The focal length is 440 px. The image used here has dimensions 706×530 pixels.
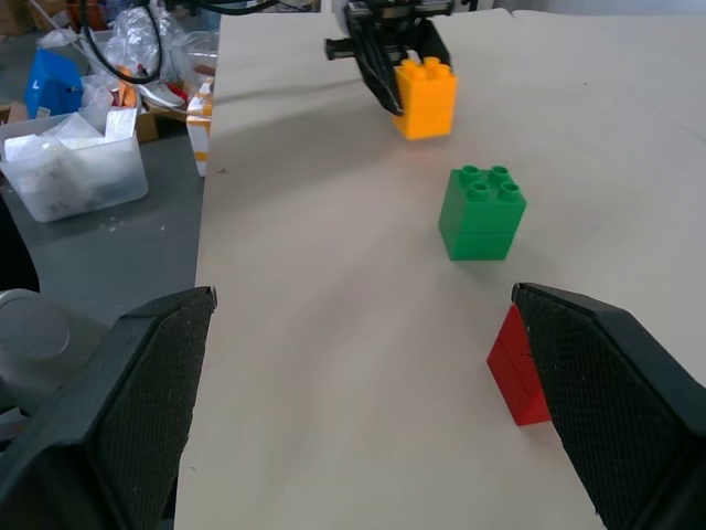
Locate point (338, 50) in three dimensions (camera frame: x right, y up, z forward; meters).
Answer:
(-0.007, 0.166, 0.335)

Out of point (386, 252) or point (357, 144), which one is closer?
point (386, 252)

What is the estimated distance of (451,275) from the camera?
0.228 meters

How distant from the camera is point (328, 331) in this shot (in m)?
0.199

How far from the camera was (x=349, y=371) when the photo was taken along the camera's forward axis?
18.4 cm

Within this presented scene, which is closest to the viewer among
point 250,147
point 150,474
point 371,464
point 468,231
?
point 150,474

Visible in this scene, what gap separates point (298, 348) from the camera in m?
0.192

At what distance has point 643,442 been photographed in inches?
2.44

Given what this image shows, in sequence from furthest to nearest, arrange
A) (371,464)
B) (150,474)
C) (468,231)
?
1. (468,231)
2. (371,464)
3. (150,474)

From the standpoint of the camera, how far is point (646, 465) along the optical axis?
0.202 ft

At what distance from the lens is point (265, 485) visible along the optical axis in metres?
0.151

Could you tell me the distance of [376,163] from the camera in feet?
0.984

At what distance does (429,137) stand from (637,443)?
0.291 m

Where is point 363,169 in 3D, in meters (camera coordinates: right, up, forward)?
(0.011, 0.064, 0.295)

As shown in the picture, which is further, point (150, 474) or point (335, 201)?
point (335, 201)

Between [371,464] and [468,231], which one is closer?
[371,464]

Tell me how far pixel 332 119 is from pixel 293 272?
16.7 centimetres

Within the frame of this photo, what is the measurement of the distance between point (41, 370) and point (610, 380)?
0.393m

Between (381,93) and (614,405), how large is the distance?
285 millimetres

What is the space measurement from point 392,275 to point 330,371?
66 mm

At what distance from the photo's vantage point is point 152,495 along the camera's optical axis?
68 mm

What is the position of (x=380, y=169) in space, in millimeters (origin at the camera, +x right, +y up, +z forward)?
(22, 64, 295)

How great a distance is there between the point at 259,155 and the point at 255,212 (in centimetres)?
6.6
